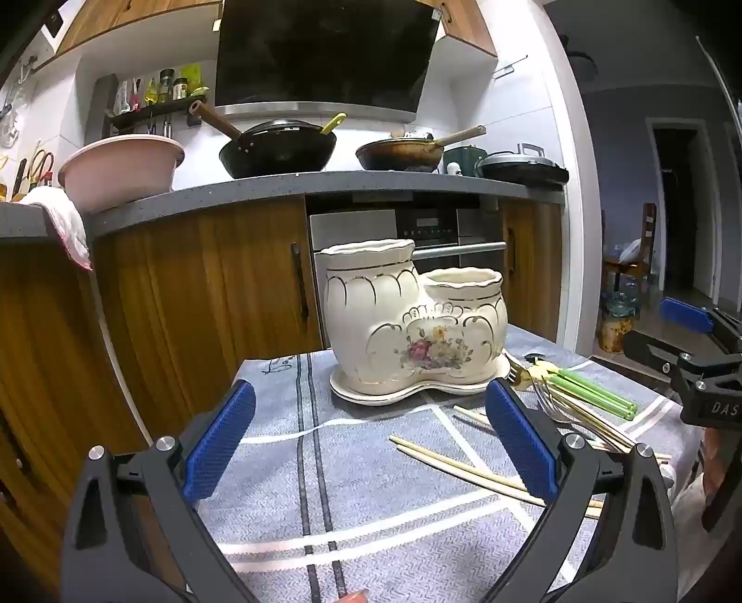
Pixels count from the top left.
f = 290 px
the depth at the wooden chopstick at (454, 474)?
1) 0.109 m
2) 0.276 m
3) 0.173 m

3) 0.173 m

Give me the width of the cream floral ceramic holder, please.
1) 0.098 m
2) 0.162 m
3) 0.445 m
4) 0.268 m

2) 0.162 m

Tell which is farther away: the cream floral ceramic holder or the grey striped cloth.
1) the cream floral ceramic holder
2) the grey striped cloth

1) the cream floral ceramic holder

